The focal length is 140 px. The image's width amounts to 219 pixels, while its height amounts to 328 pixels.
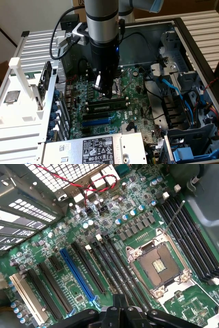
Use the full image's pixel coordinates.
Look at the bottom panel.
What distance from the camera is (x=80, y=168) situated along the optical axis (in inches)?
6.32

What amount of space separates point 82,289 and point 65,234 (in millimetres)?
91

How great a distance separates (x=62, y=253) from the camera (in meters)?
0.203

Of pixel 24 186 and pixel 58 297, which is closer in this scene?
pixel 24 186

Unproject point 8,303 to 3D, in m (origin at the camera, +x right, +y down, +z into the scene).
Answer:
(-0.158, 0.088, 0.208)

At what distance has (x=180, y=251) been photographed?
0.214 m

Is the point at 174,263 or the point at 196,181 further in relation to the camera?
the point at 174,263

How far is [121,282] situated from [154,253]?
0.070m

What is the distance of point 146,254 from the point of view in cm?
21.2

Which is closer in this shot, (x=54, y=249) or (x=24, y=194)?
(x=24, y=194)

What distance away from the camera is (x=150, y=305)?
213mm

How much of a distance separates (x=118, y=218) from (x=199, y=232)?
0.127 m

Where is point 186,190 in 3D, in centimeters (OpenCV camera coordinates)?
(11.8, -8.7, 20.3)

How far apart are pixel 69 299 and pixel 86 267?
0.060m

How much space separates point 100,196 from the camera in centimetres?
21.2

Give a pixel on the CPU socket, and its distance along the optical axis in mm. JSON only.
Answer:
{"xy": [159, 268], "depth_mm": 214}

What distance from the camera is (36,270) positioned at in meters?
0.213

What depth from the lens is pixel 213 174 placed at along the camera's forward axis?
0.510 feet
